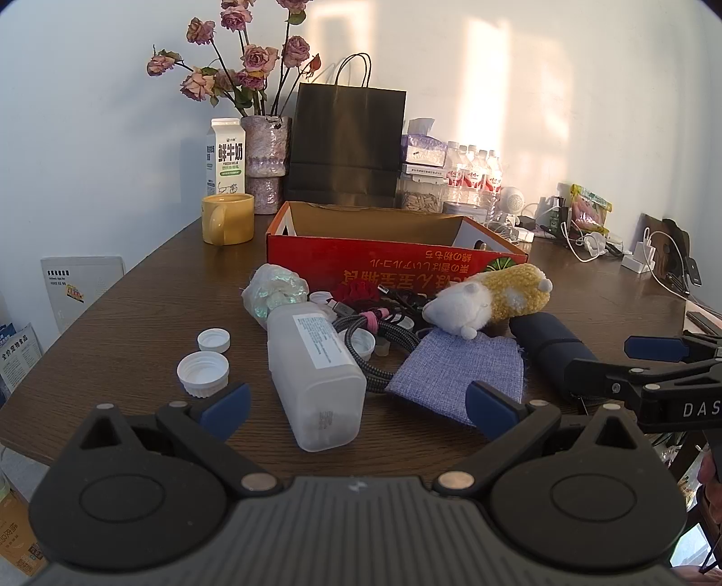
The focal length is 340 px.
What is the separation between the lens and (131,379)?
23.1 cm

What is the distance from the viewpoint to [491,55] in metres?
0.73

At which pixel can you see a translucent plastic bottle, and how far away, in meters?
[316,374], 0.175 meters

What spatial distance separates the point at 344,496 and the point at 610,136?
4.403 feet

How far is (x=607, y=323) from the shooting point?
0.41m

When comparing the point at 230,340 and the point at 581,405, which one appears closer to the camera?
the point at 581,405

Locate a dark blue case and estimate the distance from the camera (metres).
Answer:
(551,347), 0.285 metres

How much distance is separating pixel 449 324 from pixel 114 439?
0.28 metres

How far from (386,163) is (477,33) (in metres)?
0.52

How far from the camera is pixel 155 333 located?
29.3 cm

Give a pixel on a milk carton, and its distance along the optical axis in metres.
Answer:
[226,155], 0.650 metres

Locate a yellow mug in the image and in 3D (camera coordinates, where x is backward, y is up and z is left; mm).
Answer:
(228,218), at (-523, 138, 217)

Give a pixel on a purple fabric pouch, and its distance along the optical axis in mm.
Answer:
(456,374), 262 mm

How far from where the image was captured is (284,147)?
2.379 feet

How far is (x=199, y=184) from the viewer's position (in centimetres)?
82.5

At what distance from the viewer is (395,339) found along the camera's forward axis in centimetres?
30.9

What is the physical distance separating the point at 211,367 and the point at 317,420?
0.11 metres

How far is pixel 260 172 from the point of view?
72.3 centimetres

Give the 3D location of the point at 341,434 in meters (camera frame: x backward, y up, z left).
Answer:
(-0.198, -0.083, 0.010)

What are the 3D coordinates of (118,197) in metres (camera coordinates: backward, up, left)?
(-0.800, 0.316, 0.734)

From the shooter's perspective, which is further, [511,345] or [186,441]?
[511,345]

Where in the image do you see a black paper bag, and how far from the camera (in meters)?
(348, 144), 0.731 meters

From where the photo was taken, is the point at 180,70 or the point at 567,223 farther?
the point at 567,223
